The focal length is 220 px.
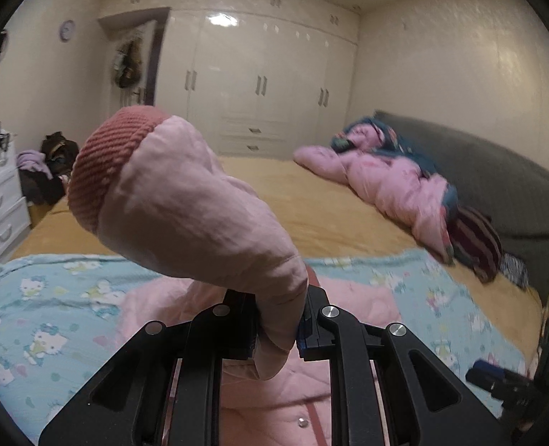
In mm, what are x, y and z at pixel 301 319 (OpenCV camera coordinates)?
(10, 36, 77)

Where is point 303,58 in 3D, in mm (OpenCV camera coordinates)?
(353, -1958, 2081)

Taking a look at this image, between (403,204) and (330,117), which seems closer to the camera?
(403,204)

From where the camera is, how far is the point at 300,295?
0.071 m

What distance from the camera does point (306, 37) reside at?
76.20 inches

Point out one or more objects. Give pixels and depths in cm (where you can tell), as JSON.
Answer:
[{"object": "striped cloth", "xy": [479, 239]}, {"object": "grey headboard", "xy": [490, 182]}, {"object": "white dresser", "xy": [4, 203]}, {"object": "tan bedsheet", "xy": [293, 189], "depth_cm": 113.4}]

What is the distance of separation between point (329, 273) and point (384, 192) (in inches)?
24.09

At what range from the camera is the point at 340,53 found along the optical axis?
2.119 m

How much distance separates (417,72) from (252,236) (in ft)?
7.814

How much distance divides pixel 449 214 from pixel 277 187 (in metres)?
0.807

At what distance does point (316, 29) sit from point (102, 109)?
9.986 ft

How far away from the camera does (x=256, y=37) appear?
1.819 metres

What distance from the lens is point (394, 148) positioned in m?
1.290

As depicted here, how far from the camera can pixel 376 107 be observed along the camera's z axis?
205.0 cm

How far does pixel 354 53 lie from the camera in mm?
2147

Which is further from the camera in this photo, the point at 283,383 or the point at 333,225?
the point at 333,225

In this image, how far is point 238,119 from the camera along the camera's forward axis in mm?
2287

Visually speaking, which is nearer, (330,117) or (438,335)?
(438,335)
